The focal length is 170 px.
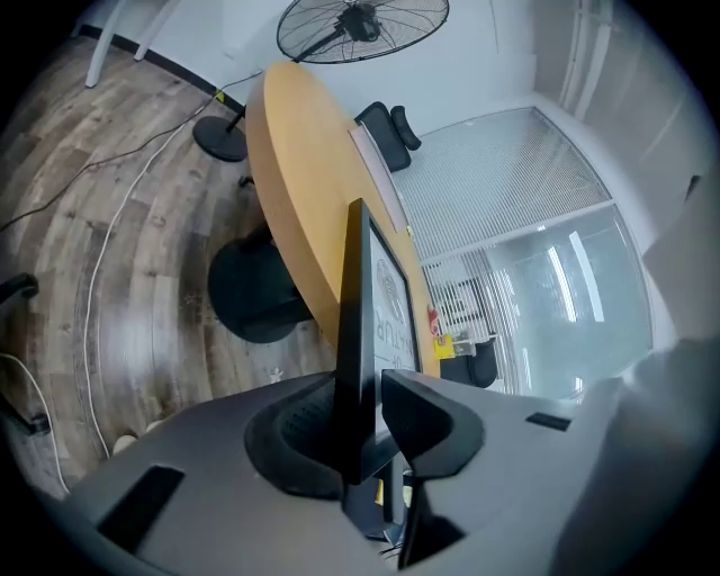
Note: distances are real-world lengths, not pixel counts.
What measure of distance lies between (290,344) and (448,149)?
1749 millimetres

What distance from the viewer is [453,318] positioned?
932 millimetres

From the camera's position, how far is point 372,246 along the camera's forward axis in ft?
0.505

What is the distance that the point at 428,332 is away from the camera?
452 mm

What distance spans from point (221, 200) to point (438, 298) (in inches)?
53.60

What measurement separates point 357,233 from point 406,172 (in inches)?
53.99

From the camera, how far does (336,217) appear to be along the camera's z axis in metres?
0.127

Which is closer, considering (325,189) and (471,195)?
(325,189)

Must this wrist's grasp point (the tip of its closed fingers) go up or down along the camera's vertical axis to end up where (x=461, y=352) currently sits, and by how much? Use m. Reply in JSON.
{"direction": "down", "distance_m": 0.153}

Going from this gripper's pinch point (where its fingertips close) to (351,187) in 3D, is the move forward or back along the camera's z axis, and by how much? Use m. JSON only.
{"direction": "forward", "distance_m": 0.078}

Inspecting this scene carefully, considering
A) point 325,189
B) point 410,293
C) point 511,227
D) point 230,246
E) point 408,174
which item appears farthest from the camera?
point 408,174

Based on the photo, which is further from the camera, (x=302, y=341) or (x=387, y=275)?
(x=302, y=341)

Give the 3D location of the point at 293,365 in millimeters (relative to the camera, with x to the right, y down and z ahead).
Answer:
(-363, 421, 828)

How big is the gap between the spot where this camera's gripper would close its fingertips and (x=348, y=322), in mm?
37

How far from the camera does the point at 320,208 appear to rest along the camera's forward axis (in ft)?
0.349

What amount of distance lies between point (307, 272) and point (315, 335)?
1049 mm

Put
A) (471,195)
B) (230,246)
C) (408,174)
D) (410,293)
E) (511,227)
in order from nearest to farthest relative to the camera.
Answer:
(410,293) < (230,246) < (511,227) < (471,195) < (408,174)

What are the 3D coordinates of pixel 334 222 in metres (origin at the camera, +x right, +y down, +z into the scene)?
(-0.019, -0.048, 0.121)

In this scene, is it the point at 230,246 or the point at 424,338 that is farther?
the point at 230,246

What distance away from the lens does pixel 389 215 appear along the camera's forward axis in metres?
0.376

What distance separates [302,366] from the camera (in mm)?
878

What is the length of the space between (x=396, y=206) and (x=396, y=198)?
0.71 inches

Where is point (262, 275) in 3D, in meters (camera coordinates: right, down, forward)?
(-0.494, -0.059, 0.785)

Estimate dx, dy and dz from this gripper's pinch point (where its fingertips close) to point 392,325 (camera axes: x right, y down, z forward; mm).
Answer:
(20, -19, 36)

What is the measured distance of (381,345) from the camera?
115 millimetres

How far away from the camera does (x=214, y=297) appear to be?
0.565m

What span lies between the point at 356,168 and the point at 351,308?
25.3 centimetres
